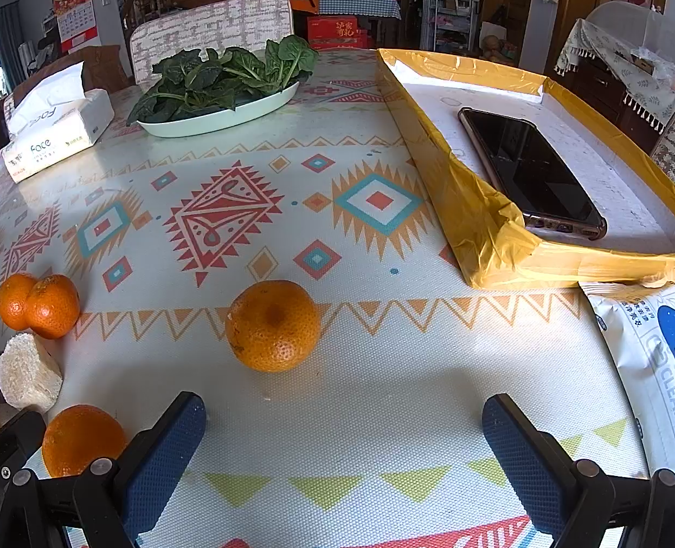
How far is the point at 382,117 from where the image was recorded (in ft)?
0.878

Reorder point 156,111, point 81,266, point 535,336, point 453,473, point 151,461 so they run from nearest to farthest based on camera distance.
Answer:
point 151,461, point 453,473, point 535,336, point 81,266, point 156,111

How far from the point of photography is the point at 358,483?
0.305 feet

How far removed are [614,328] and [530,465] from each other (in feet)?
0.309

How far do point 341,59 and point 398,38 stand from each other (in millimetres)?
3264

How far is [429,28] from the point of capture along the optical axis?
2.762 meters

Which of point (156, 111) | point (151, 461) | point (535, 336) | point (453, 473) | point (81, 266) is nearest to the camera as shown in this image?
point (151, 461)

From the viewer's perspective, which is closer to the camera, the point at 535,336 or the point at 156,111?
the point at 535,336

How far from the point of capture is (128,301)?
14.3 cm

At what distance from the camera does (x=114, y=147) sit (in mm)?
269

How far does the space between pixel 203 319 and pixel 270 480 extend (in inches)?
2.92

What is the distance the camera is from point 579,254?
10.8 centimetres

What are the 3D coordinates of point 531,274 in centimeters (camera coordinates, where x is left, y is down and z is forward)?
(-8.1, -0.1, 12.3)

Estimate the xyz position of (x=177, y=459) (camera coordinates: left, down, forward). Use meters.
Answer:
(0.049, 0.055, 0.080)

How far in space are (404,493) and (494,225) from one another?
0.101m

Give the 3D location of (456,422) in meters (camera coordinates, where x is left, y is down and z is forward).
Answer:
(-0.043, 0.053, 0.105)

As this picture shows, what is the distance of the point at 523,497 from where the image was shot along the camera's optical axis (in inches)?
2.60

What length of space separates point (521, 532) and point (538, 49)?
9.854 feet

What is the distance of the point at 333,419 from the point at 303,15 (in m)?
2.317

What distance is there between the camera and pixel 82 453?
0.235 ft

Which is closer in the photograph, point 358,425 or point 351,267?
point 358,425

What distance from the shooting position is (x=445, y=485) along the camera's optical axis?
9.1cm

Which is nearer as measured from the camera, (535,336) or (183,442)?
(183,442)
